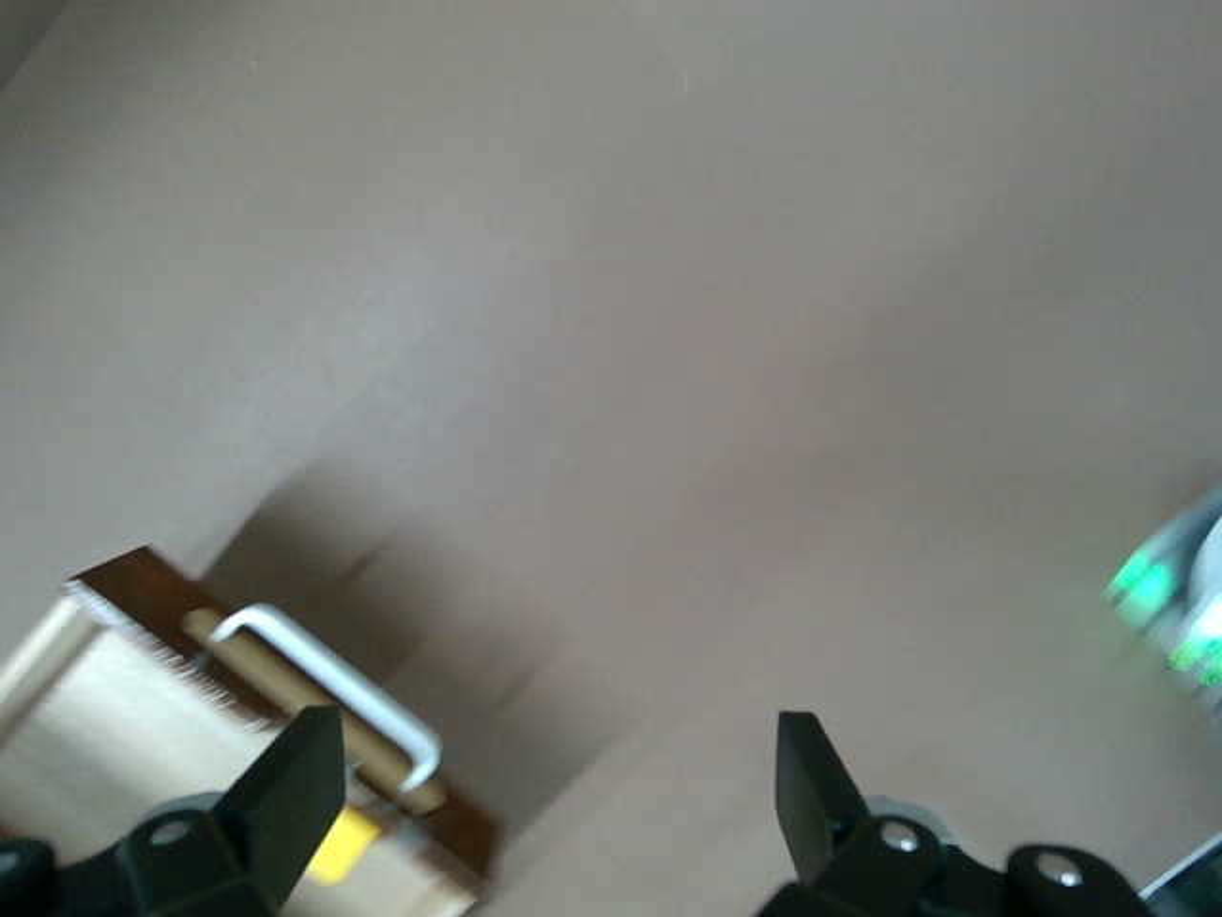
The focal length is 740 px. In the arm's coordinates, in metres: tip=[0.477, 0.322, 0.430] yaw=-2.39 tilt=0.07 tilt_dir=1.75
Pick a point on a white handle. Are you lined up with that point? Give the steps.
White handle: at (270, 621)
Spot straight below the gripper: (617, 440)
Offset right in the image: about -0.227 m
Offset up in the image: about -0.100 m
Image right, in the arm's axes = (cos(yaw), sin(yaw)) = (cos(-2.39), sin(-2.39)) = (-0.731, -0.683)
Image up, in the arm's axes = (-sin(yaw), cos(yaw)) = (0.683, -0.731)
Move = offset right * image right + offset up * image up = -0.227 * (-0.731, -0.683) + (-0.100) * (0.683, -0.731) = (0.098, 0.228) m
Goal = tip + move = (0.477, 0.322) + (0.098, 0.228) = (0.575, 0.550) m
Length of the move = sqrt(0.098^2 + 0.228^2) = 0.248 m
Lined up (within 0.02 m)? 0.248 >= 0.02, so no
